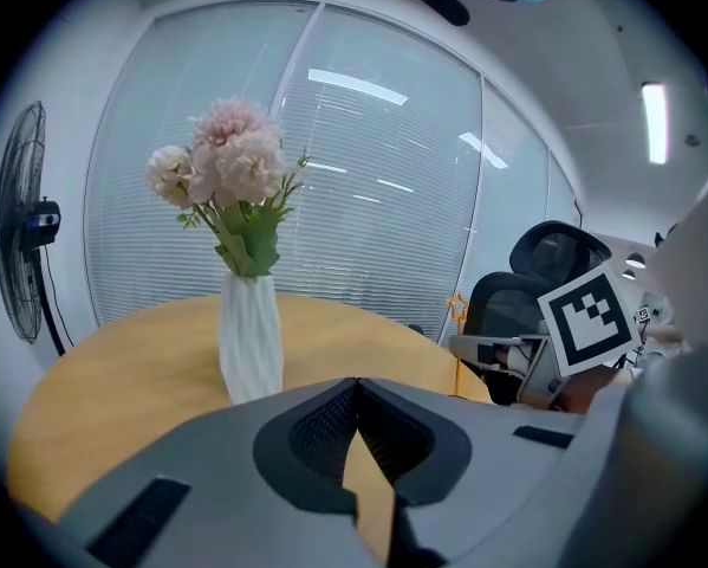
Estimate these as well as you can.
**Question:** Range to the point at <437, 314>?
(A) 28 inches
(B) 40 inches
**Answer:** (B) 40 inches

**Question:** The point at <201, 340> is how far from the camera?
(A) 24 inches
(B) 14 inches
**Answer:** (B) 14 inches

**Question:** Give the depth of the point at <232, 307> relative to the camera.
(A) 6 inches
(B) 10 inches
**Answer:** (A) 6 inches

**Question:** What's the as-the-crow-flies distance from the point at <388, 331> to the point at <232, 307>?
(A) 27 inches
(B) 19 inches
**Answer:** (B) 19 inches

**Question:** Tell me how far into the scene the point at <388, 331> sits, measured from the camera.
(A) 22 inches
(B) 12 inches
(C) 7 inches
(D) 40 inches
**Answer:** (A) 22 inches

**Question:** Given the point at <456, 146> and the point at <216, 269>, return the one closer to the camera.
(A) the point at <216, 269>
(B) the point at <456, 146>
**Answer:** (A) the point at <216, 269>

